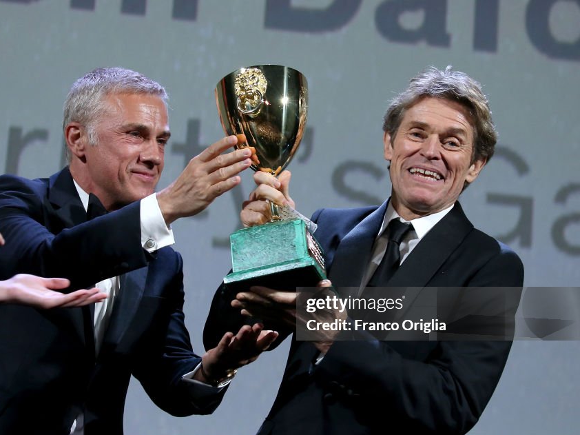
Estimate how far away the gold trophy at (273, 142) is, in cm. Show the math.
Endpoints: (263, 64), (275, 289)
Physical size ≈ 36.2 cm
Size in the image = √((275 - 263)² + (289 - 64)²) = 225 px
Focal length ≈ 2330 px
Distance from the camera = focal length · physical size / size in the image = 2330 · 36.2 / 225 = 374.9 cm
